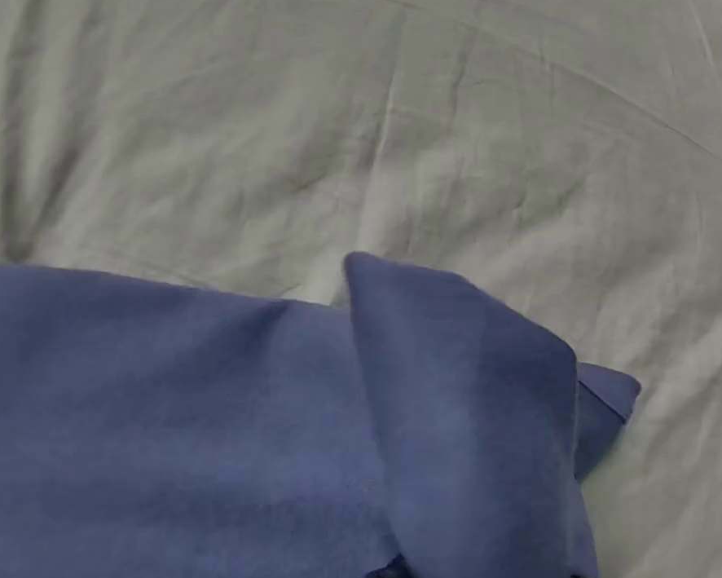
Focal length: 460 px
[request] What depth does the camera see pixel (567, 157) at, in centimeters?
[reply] Estimated at 21.4 centimeters.
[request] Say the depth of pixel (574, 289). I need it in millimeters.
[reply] Estimated at 191 millimeters.
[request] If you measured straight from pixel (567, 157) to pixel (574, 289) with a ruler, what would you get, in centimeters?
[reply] Best guess: 7.2 centimeters.
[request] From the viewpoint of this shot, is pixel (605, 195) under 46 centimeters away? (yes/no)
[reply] yes
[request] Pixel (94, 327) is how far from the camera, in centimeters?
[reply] About 13.8 centimeters from the camera.
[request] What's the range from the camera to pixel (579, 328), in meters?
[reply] It's about 0.186 meters away.
